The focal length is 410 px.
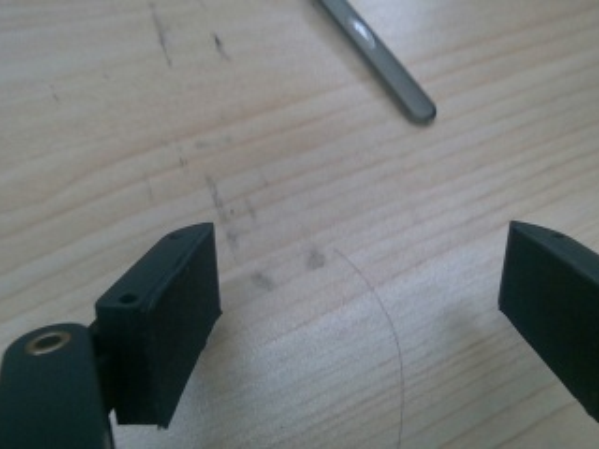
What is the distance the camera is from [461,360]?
0.372 feet

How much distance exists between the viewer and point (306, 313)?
120 mm

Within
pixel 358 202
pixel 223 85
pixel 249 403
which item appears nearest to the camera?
pixel 249 403

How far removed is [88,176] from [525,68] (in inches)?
7.00

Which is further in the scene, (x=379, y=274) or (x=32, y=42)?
(x=32, y=42)

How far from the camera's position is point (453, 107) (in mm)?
157

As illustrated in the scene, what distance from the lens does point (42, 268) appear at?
12.7 cm

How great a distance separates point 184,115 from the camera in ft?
0.511

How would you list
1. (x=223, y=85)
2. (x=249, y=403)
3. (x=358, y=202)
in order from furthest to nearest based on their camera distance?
(x=223, y=85) > (x=358, y=202) > (x=249, y=403)

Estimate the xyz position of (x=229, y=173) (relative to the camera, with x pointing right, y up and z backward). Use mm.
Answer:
(-24, 18, -143)

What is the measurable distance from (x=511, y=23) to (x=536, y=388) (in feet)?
0.526

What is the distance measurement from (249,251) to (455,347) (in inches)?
2.67

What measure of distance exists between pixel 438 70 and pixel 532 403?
129 millimetres

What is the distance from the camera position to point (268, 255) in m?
0.128

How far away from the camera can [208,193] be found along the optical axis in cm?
13.9

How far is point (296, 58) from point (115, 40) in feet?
0.255

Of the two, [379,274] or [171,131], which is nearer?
[379,274]

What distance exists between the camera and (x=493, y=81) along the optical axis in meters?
0.164

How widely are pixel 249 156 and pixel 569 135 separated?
4.82 inches

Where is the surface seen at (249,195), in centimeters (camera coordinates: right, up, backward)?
(-1.7, 1.0, -13.8)

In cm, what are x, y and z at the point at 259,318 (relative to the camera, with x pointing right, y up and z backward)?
(-1.2, -2.8, -11.9)

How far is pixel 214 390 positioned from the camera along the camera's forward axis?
0.111 metres

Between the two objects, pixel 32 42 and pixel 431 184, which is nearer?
pixel 431 184
